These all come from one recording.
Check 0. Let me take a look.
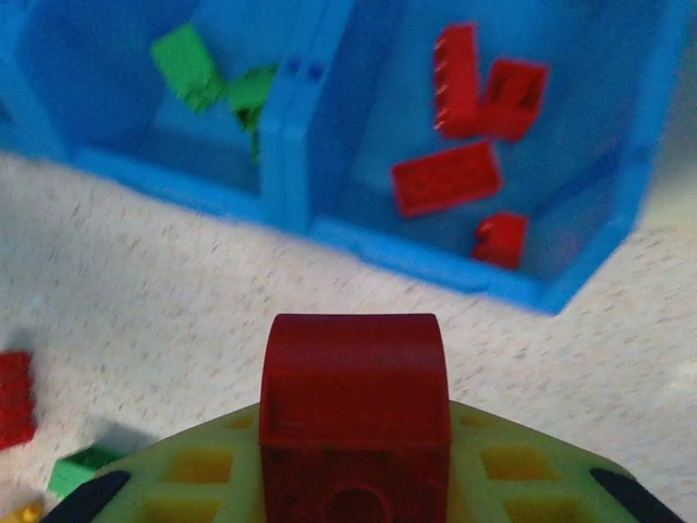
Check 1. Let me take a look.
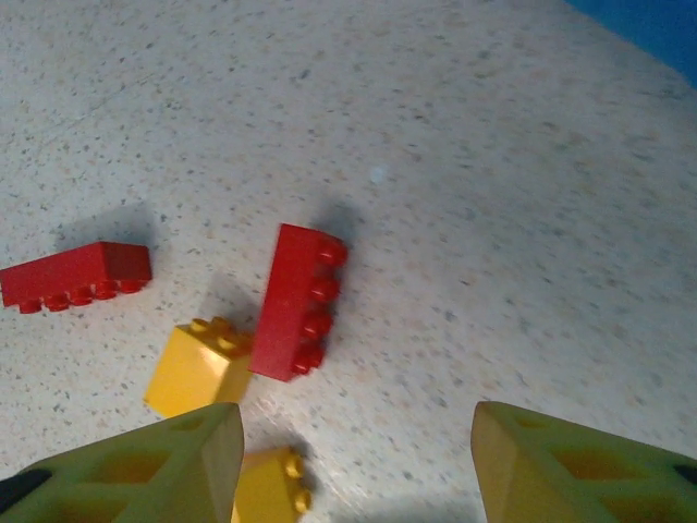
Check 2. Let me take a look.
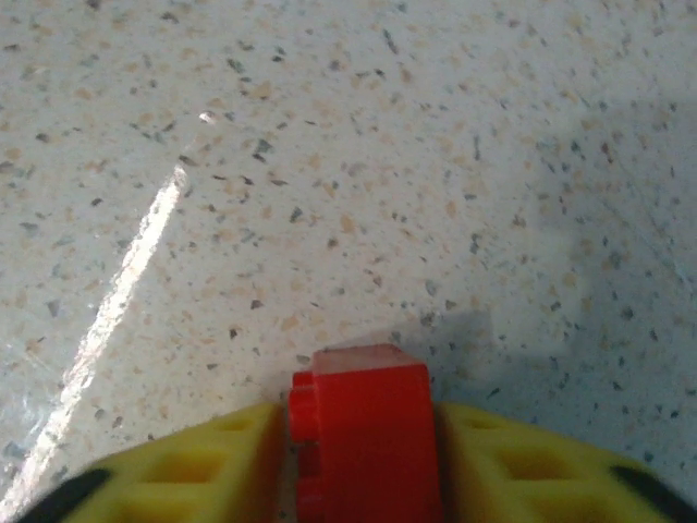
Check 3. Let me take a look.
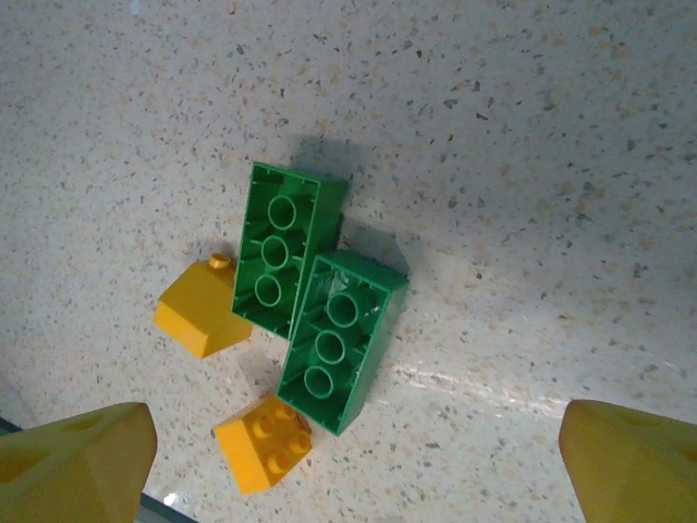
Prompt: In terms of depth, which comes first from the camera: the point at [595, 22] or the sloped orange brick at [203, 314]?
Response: point at [595, 22]

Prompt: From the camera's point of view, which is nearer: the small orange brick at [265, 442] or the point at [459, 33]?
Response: point at [459, 33]

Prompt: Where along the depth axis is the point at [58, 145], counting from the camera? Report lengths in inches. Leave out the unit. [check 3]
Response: 10.0

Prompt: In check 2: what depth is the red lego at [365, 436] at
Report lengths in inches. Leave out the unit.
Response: 2.8

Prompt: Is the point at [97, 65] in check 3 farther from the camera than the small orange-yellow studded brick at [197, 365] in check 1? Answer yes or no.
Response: Yes

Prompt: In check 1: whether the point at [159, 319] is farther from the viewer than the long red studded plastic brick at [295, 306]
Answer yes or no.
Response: Yes

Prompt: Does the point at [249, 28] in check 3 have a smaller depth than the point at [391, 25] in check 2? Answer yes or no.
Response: No

